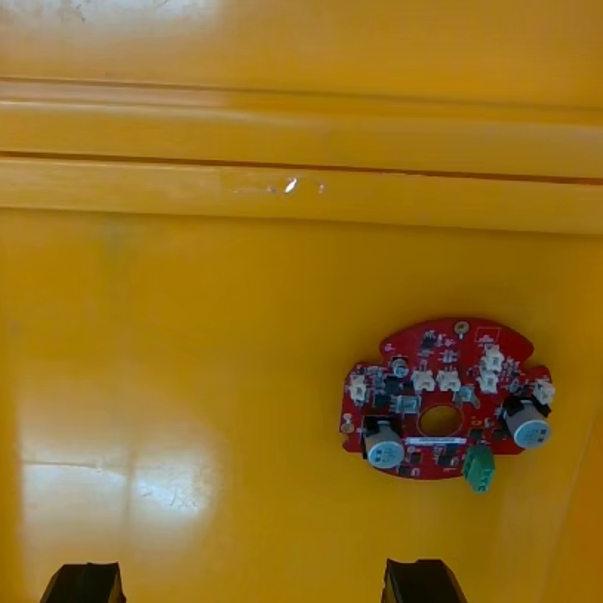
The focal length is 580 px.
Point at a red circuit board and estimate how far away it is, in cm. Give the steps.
Location: (464, 351)
Endpoints: (342, 398), (508, 398)
Size in pixels = 508 - 342 = 166 px
Physical size ≈ 7.4 cm
Distance from the camera = focal length * physical size / size in pixels = 580 * 7.4 / 166 = 25.9 cm
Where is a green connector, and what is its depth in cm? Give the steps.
Location: (479, 465)
Endpoints: (479, 445), (479, 491)
Size in pixels = 491 - 445 = 46 px
Physical size ≈ 2.1 cm
Distance from the camera = focal length * physical size / size in pixels = 580 * 2.1 / 46 = 26.5 cm
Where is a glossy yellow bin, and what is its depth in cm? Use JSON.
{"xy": [160, 174], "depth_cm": 17.2}
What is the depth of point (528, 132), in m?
0.168
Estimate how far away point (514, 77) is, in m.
0.222
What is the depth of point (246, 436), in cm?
27.7
